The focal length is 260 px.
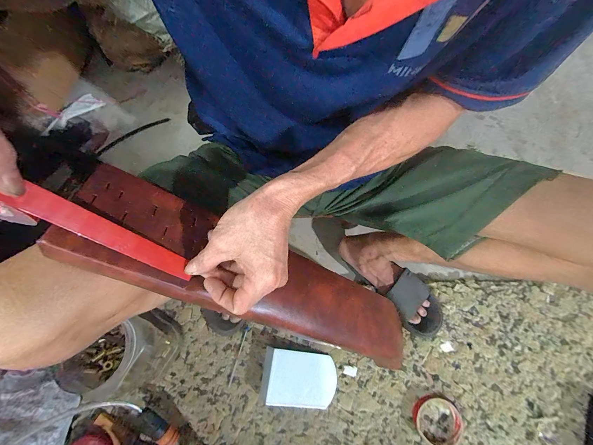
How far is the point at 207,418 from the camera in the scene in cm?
50.4

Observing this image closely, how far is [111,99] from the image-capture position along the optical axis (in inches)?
32.72

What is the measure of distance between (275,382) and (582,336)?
0.693 m

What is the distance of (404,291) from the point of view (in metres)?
0.574

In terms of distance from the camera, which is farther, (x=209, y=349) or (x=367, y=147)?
(x=209, y=349)

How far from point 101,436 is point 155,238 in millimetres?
481

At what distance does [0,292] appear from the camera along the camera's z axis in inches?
8.64

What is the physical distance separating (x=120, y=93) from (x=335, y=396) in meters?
1.065

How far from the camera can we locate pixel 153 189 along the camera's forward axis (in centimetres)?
28.8

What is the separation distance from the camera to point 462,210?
0.377m

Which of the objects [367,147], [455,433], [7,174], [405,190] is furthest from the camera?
[455,433]

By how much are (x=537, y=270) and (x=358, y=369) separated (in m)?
0.364

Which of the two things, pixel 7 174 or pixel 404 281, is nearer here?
pixel 7 174

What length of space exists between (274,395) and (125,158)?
2.429ft

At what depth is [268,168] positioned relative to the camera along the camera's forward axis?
0.400 m

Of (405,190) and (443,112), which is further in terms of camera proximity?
(405,190)

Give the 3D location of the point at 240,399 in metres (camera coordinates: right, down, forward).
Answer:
(-0.113, 0.356, 0.516)

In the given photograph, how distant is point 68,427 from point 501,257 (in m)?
0.792

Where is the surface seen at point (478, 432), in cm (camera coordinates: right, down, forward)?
(35.8, 41.2, 50.4)

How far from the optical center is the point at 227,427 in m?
0.499

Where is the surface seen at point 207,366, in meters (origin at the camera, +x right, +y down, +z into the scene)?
(-0.186, 0.302, 0.538)

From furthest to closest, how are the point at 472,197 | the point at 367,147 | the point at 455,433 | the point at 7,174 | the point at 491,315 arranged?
the point at 491,315, the point at 455,433, the point at 472,197, the point at 367,147, the point at 7,174

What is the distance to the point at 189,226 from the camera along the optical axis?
29.4cm
